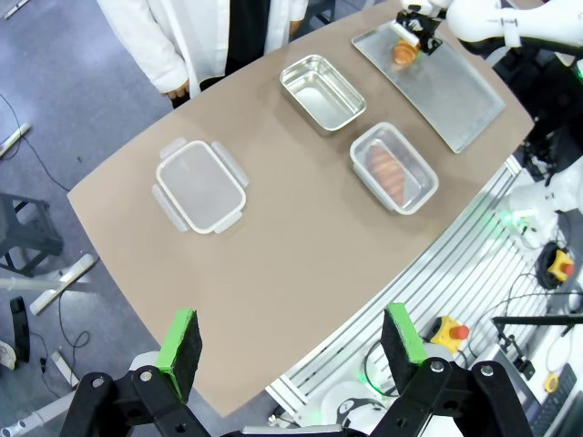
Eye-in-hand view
camera depth of pixel <139, 15> - 51.2 centimetres
camera-nearest of pixel <510, 79> and pixel <42, 98> - pixel <42, 98>
depth to pixel <95, 239> - 62.2 centimetres
viewer distance to pixel <48, 190> - 146.9 centimetres
